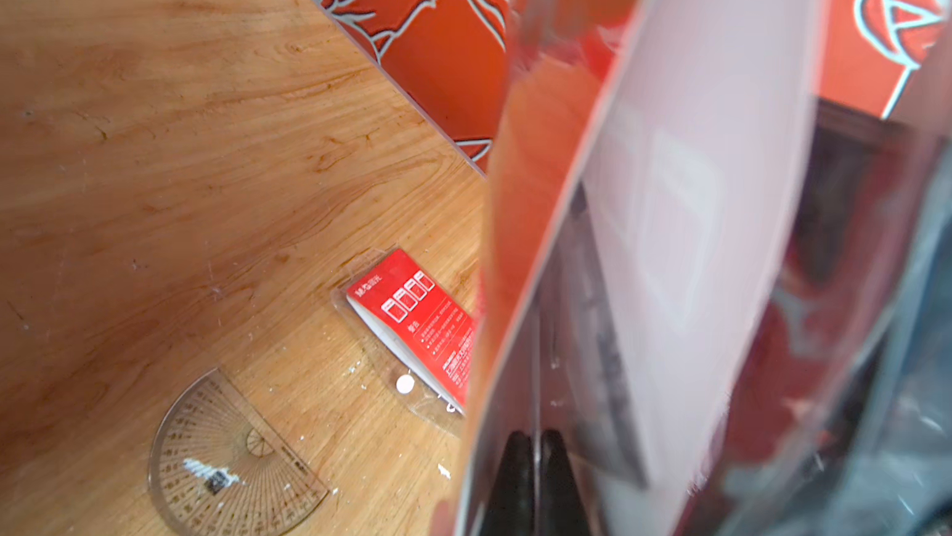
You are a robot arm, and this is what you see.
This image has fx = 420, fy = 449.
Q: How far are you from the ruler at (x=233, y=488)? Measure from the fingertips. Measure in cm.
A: 22.9
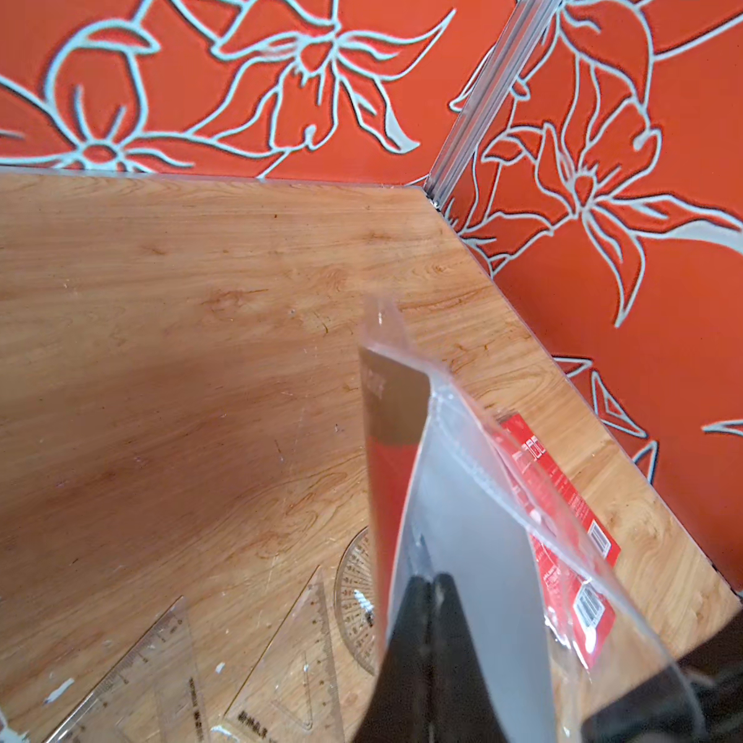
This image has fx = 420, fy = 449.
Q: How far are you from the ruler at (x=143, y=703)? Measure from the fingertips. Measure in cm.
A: 21.2
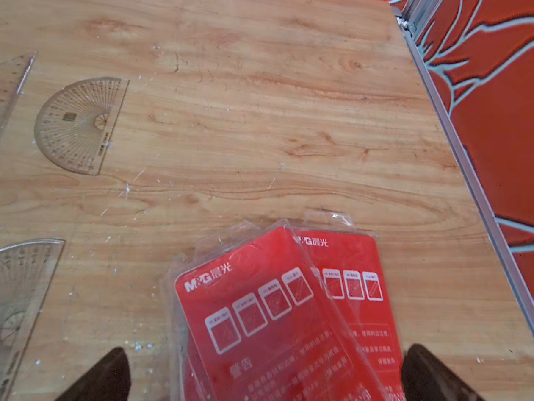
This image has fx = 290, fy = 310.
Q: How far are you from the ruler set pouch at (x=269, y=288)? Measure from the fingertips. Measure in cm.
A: 8.1
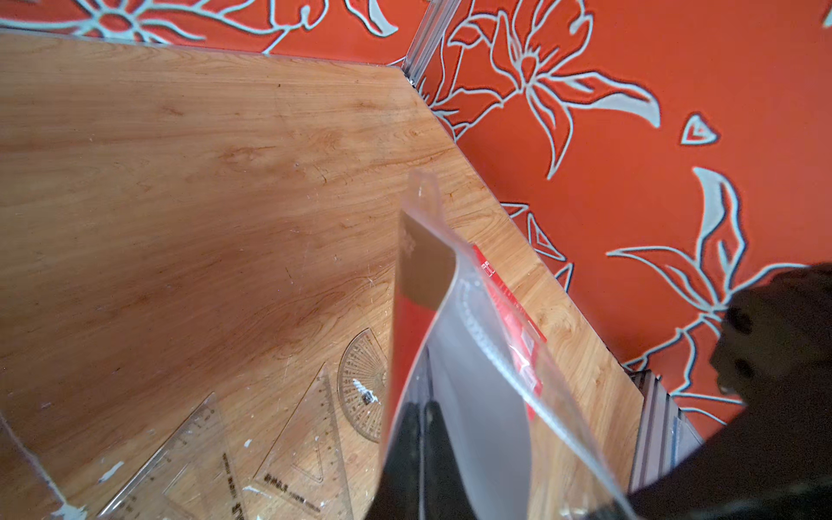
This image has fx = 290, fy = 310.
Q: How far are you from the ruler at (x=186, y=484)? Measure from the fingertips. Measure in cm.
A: 19.1
